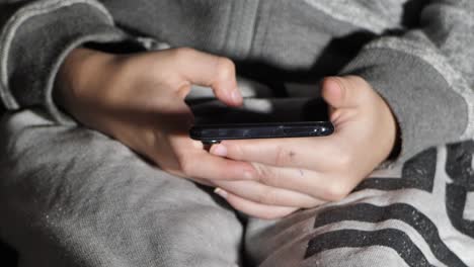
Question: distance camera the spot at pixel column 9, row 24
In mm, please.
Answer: 653 millimeters or so.

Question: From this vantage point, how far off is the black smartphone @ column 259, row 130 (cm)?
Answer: Approximately 49.1 centimeters.

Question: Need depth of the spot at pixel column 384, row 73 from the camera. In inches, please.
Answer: 23.8 inches or so.

